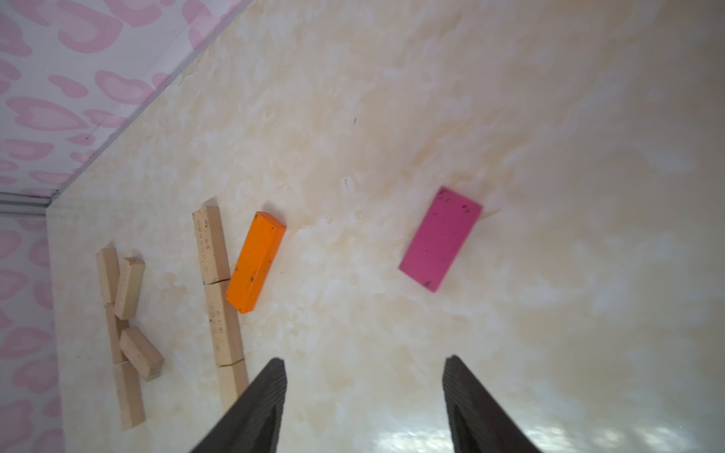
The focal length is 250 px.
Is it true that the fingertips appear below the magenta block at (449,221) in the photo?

yes

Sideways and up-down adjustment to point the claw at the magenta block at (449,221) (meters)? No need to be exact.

right by 0.06 and up by 0.02

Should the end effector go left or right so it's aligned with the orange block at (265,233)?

left

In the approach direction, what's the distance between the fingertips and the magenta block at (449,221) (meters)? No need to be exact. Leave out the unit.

0.08

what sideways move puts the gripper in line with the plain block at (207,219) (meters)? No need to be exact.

left by 0.16

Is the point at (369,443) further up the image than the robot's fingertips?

no

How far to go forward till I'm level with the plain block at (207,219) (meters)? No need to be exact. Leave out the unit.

0.18

